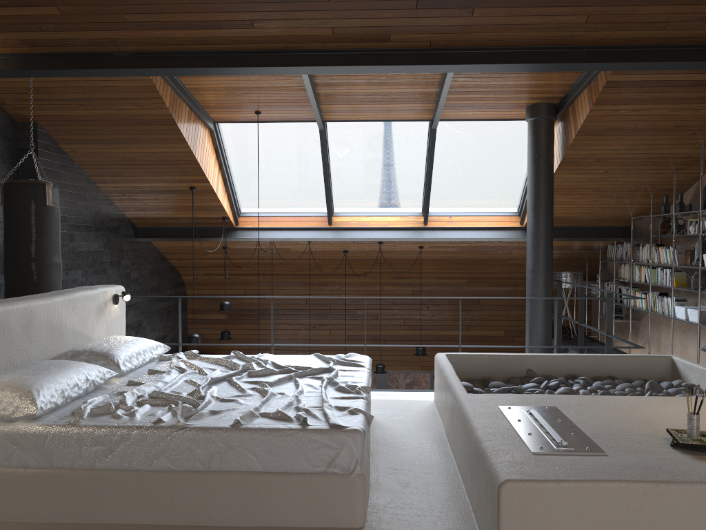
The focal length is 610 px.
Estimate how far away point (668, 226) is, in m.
7.040
